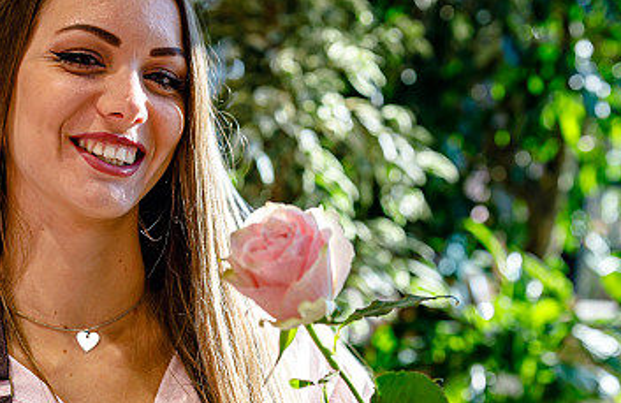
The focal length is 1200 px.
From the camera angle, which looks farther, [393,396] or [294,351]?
[294,351]

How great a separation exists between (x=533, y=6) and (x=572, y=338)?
3.03 feet

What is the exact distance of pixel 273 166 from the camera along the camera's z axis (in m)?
2.57

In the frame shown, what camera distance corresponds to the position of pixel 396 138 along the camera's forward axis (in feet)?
8.92

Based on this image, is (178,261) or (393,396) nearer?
(393,396)

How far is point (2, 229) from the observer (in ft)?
4.70

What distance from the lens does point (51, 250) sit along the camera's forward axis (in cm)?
140

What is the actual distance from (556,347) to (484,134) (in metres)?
0.72

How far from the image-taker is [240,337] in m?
1.44

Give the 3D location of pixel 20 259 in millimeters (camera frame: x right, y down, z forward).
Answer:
(-333, 67, 1417)

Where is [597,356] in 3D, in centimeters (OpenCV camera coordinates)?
(65, 35, 269)

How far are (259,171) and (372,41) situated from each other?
1.64 feet

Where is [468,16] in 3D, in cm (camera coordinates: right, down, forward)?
(41, -48, 309)

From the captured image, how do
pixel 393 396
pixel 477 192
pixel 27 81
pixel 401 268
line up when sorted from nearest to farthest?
pixel 393 396, pixel 27 81, pixel 401 268, pixel 477 192

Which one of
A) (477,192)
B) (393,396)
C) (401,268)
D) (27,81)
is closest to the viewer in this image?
(393,396)

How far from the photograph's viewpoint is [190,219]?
1.46m

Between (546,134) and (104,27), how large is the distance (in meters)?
2.01

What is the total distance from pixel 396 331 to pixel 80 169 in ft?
5.57

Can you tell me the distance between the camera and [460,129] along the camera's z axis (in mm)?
3126

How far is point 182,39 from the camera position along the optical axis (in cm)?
141

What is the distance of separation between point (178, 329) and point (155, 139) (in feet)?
0.78

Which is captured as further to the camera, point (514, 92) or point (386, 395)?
point (514, 92)

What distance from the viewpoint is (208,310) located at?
56.5 inches
